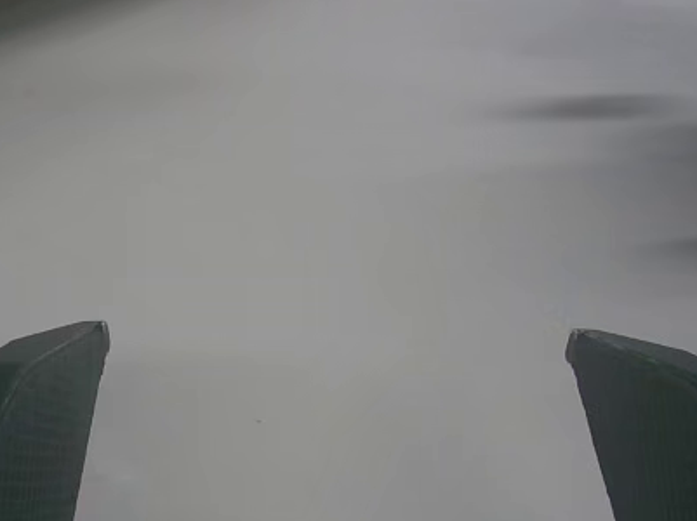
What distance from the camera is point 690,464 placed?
0.074 m

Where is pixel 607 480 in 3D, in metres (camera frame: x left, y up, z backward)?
(-0.034, -0.029, -0.090)

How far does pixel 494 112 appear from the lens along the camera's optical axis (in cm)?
24.1

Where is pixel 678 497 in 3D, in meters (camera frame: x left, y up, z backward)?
(-0.036, -0.026, -0.075)

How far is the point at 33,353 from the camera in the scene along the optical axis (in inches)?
3.06

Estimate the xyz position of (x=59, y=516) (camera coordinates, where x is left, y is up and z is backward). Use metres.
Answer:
(0.033, -0.030, -0.075)

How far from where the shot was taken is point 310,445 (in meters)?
0.128

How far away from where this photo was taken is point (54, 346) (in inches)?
3.18

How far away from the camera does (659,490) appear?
7.8cm

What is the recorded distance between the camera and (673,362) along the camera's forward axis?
0.082 metres

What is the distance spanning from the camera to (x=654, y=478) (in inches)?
3.13

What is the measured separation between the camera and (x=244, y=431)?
12.5cm
